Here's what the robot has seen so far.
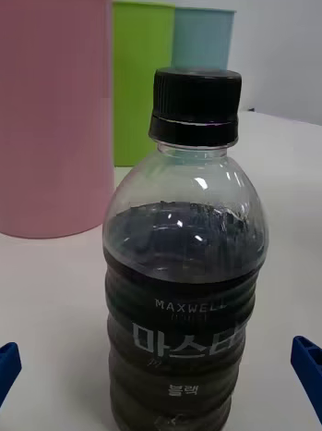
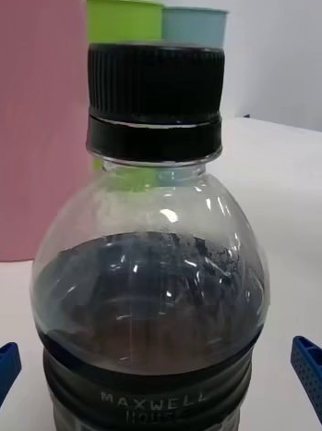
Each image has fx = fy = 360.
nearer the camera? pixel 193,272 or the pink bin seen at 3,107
Pixel 193,272.

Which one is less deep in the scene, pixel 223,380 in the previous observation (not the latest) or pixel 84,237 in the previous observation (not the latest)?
Pixel 223,380 in the previous observation (not the latest).

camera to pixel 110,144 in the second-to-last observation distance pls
0.402 m.

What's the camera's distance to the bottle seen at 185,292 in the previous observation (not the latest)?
0.129 m.

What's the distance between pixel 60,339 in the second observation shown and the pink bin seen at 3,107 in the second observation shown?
0.240 m.

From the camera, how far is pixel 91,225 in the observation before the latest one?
0.403 m.

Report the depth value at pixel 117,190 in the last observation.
0.087 m.

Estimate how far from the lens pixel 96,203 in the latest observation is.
0.089 m.

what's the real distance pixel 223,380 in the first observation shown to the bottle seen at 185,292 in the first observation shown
0.060 m.

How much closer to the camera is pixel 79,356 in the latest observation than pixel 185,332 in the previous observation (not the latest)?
0.051 m.

